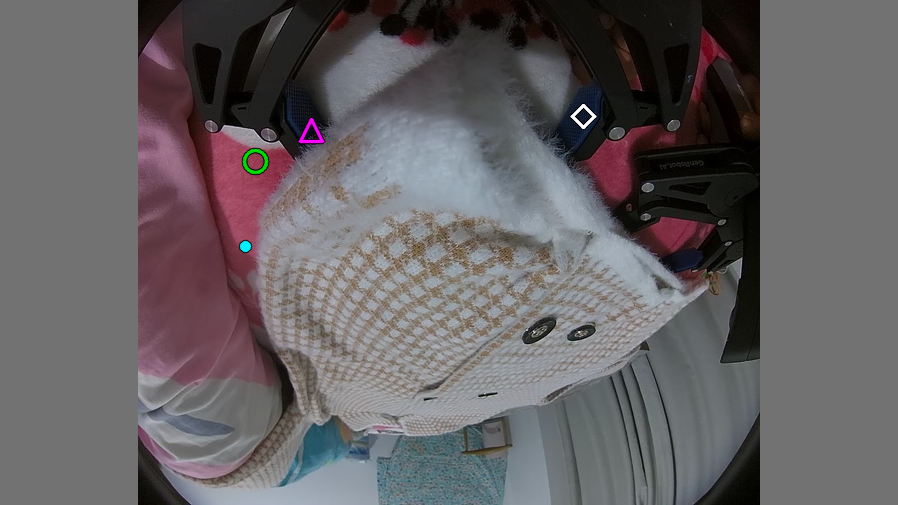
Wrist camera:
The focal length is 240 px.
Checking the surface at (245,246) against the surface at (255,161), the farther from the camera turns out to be the surface at (245,246).
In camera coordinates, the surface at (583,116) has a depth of 62 millimeters.
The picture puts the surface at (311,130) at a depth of 69 millimeters.
